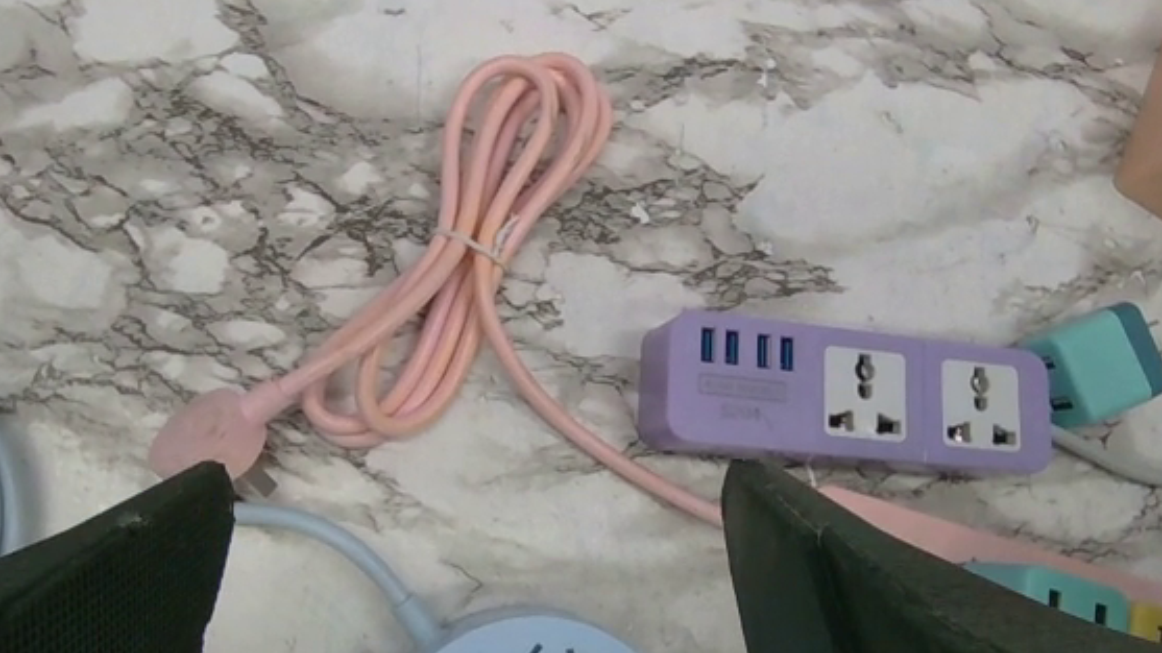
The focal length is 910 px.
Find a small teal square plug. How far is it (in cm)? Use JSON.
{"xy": [1100, 355], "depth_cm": 36.6}
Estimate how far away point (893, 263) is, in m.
0.384
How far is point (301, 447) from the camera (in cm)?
32.3
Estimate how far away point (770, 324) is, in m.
0.335
